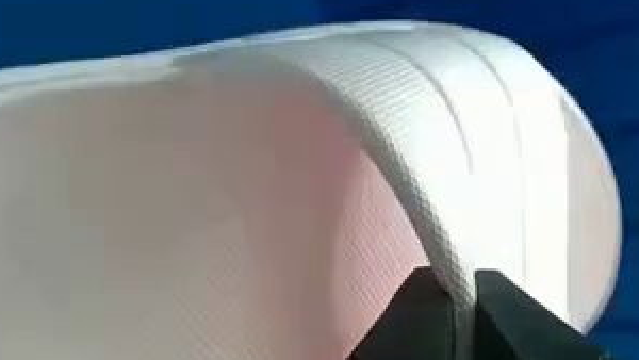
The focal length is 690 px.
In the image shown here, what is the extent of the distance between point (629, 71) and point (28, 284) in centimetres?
17.5

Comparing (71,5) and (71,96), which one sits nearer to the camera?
(71,96)

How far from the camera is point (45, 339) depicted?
0.161 metres

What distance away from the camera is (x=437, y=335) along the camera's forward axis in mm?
80

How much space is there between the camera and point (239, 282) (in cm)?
15.8

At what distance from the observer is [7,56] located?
0.247 meters

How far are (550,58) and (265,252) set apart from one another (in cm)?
12.8

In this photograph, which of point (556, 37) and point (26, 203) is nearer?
point (26, 203)

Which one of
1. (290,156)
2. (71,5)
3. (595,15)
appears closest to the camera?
(290,156)

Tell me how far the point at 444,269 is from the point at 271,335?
70 millimetres

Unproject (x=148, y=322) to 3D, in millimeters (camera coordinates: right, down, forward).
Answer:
(-37, 32, 160)

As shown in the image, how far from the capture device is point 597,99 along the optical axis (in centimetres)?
21.5

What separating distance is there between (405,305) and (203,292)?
79 millimetres

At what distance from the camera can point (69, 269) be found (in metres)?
0.162

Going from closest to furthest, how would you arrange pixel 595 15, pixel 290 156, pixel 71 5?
pixel 290 156
pixel 595 15
pixel 71 5

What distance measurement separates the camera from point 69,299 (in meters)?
0.162

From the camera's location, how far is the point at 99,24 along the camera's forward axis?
0.264 meters

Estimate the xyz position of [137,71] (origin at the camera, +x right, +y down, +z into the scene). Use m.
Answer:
(-0.038, -0.023, 0.152)

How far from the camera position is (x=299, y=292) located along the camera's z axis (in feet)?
0.507

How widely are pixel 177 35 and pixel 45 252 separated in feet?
0.457

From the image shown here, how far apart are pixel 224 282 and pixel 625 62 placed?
0.138 m

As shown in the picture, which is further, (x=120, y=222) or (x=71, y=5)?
(x=71, y=5)

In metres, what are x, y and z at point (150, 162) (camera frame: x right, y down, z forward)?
(-0.036, -0.004, 0.157)
